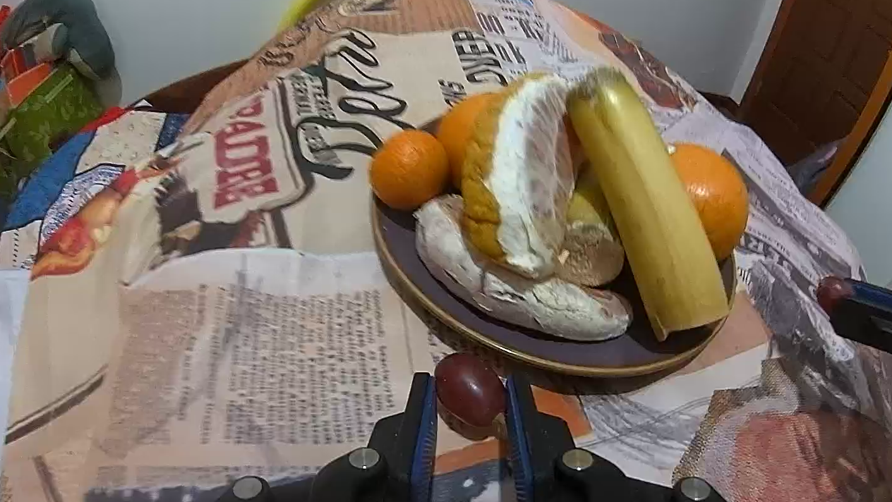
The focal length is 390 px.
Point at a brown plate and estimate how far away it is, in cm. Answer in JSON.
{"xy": [632, 354], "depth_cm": 14.2}
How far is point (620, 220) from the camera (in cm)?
14.1
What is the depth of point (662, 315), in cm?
13.2
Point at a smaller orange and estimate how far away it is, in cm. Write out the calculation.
Location: (410, 163)
Edges: (374, 190), (443, 148)
Span in pixels = sqrt((443 - 374)^2 + (190 - 148)^2) = 81 px
True span ≈ 3.6 cm
Depth = focal length * true span / span in pixels = 390 * 3.6 / 81 = 17.3 cm
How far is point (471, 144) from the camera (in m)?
0.134
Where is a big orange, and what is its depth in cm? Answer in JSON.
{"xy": [716, 188], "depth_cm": 15.0}
